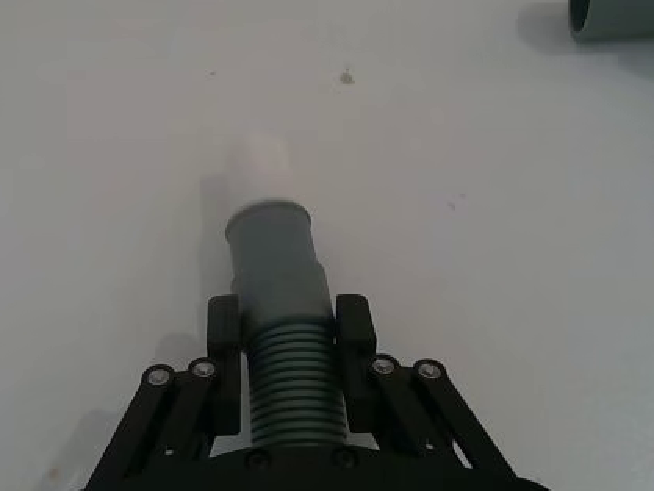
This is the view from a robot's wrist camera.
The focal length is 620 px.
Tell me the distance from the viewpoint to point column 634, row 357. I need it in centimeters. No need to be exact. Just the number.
16

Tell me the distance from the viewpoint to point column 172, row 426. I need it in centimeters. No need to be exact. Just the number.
13

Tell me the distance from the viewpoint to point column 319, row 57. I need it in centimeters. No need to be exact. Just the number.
21

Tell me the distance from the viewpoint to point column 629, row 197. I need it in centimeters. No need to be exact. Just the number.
19

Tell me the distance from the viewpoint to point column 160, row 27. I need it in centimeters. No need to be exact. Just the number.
21

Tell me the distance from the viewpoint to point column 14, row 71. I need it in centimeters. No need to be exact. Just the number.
20

